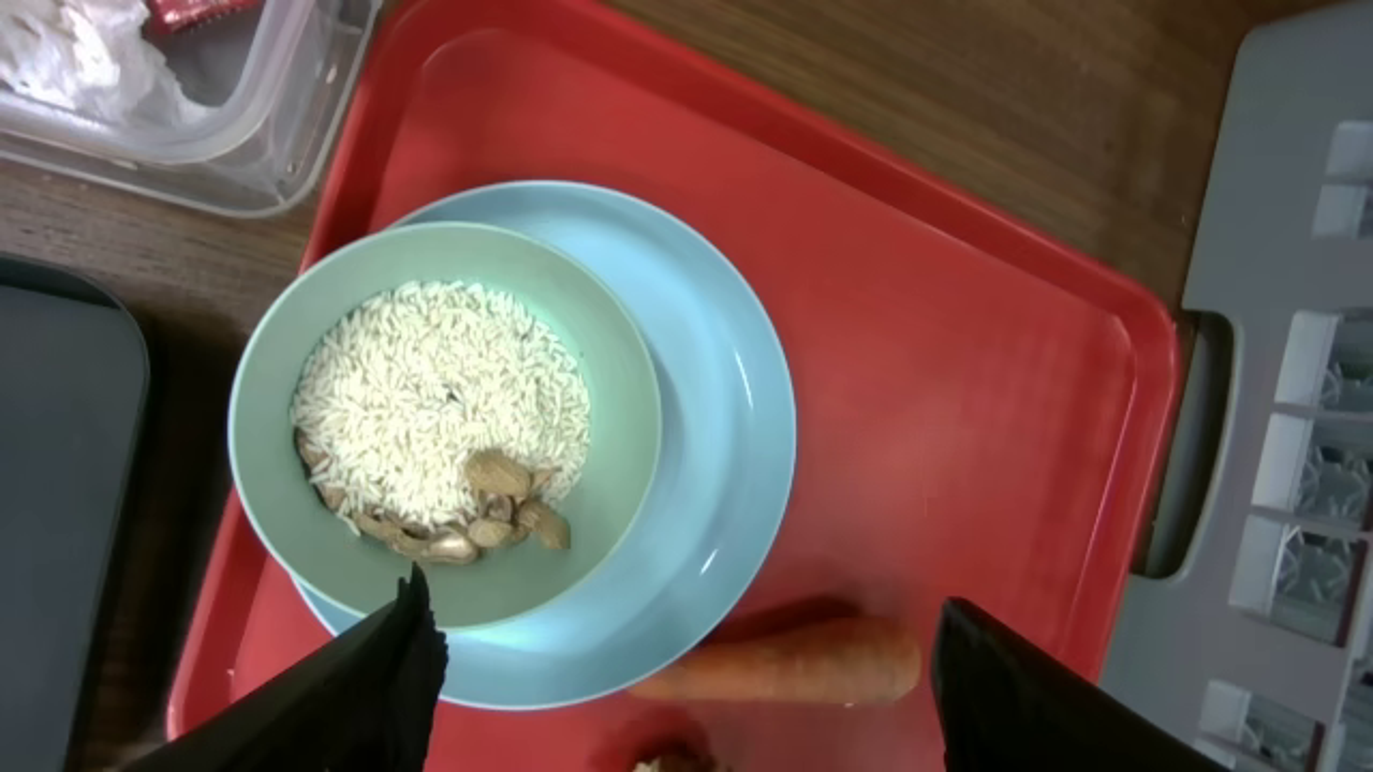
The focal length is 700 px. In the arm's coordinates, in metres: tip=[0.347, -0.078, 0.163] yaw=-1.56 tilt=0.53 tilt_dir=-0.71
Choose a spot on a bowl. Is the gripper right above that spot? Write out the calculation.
Bowl: pixel (503, 588)
Spot straight below the gripper: (522, 459)
Error right in the picture ≈ -0.009 m
Error up in the picture ≈ -0.038 m
Picture right, in the arm's axes = (cos(yaw), sin(yaw)) = (cos(-1.56), sin(-1.56)) = (0.011, -1.000)
Picture up, in the arm's axes = (-sin(yaw), cos(yaw)) = (1.000, 0.011)
Move = error right * picture right + error up * picture up = -0.009 * (0.011, -1.000) + (-0.038) * (1.000, 0.011) = (-0.038, 0.009) m
Target = tip + move = (0.347, -0.078) + (-0.038, 0.009) = (0.309, -0.069) m
Distance to move = sqrt((-0.038)^2 + 0.009^2) = 0.039 m
Lined up (within 0.02 m)? 0.039 >= 0.02, so no
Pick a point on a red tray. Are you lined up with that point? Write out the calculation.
Red tray: pixel (983, 352)
Spot straight below the gripper: (522, 459)
Error right in the picture ≈ 0.220 m
Error up in the picture ≈ 0.037 m
Picture right, in the arm's axes = (cos(yaw), sin(yaw)) = (cos(-1.56), sin(-1.56)) = (0.011, -1.000)
Picture up, in the arm's axes = (-sin(yaw), cos(yaw)) = (1.000, 0.011)
Move = error right * picture right + error up * picture up = 0.220 * (0.011, -1.000) + 0.037 * (1.000, 0.011) = (0.039, -0.220) m
Target = tip + move = (0.347, -0.078) + (0.039, -0.220) = (0.386, -0.298) m
Distance to move = sqrt(0.039^2 + (-0.220)^2) = 0.223 m
Lined up (within 0.02 m)? 0.223 >= 0.02, so no
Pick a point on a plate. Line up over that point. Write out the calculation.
Plate: pixel (550, 661)
Spot straight below the gripper: (522, 459)
Error right in the picture ≈ 0.011 m
Error up in the picture ≈ -0.079 m
Picture right, in the arm's axes = (cos(yaw), sin(yaw)) = (cos(-1.56), sin(-1.56)) = (0.011, -1.000)
Picture up, in the arm's axes = (-sin(yaw), cos(yaw)) = (1.000, 0.011)
Move = error right * picture right + error up * picture up = 0.011 * (0.011, -1.000) + (-0.079) * (1.000, 0.011) = (-0.079, -0.012) m
Target = tip + move = (0.347, -0.078) + (-0.079, -0.012) = (0.268, -0.090) m
Distance to move = sqrt((-0.079)^2 + (-0.012)^2) = 0.080 m
Already lined up (within 0.02 m)? 0.080 >= 0.02, so no
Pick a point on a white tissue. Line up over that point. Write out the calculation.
White tissue: pixel (78, 56)
Spot straight below the gripper: (522, 459)
Error right in the picture ≈ -0.115 m
Error up in the picture ≈ 0.112 m
Picture right, in the arm's axes = (cos(yaw), sin(yaw)) = (cos(-1.56), sin(-1.56)) = (0.011, -1.000)
Picture up, in the arm's axes = (-sin(yaw), cos(yaw)) = (1.000, 0.011)
Move = error right * picture right + error up * picture up = -0.115 * (0.011, -1.000) + 0.112 * (1.000, 0.011) = (0.111, 0.116) m
Target = tip + move = (0.347, -0.078) + (0.111, 0.116) = (0.458, 0.038) m
Distance to move = sqrt(0.111^2 + 0.116^2) = 0.161 m
Already lined up (within 0.02 m)? 0.161 >= 0.02, so no
